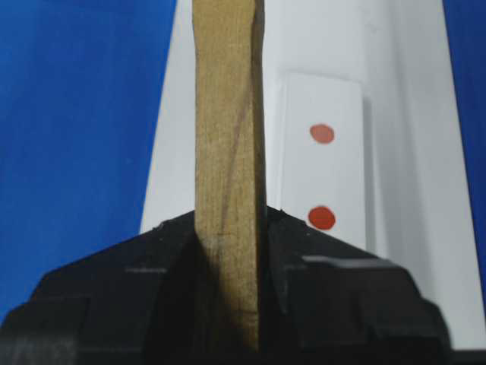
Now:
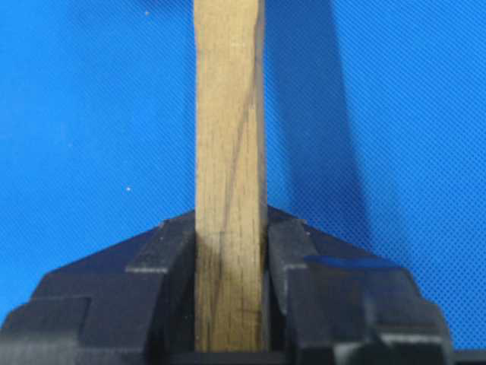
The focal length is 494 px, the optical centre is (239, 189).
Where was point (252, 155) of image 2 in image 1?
moved
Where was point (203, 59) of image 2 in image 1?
moved
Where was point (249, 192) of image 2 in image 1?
moved
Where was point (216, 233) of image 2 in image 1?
moved
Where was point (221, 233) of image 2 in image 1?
moved
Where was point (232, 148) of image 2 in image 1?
moved
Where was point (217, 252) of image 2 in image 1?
moved
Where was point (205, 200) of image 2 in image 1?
moved
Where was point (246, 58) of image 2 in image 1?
moved
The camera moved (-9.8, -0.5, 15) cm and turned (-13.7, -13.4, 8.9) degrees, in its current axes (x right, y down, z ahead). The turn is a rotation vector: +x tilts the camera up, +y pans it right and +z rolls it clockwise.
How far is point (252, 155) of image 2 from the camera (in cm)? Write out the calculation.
Match in image 1: it moved, so can't triangulate
Depth by eye: about 11.9 cm
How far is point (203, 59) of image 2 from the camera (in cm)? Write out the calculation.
Match in image 1: it moved, so can't triangulate
Depth by eye: about 12.4 cm
